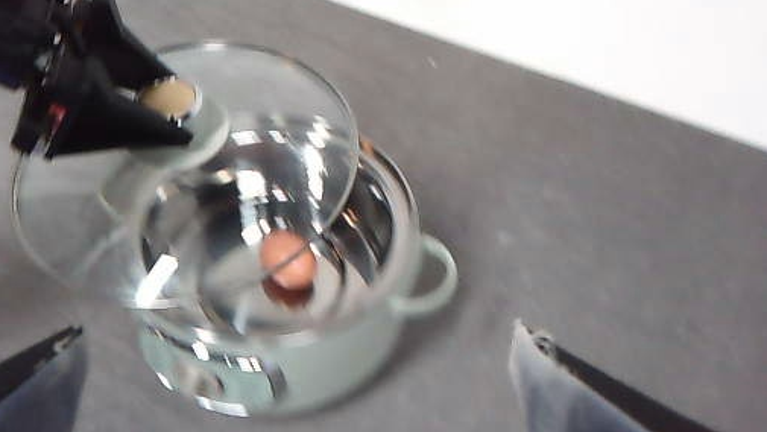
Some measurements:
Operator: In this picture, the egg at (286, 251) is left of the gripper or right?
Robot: left
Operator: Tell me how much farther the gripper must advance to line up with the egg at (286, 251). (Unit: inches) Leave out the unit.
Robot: 16.2
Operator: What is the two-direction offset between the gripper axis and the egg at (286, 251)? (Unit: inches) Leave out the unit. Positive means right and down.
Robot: -0.8, 6.6
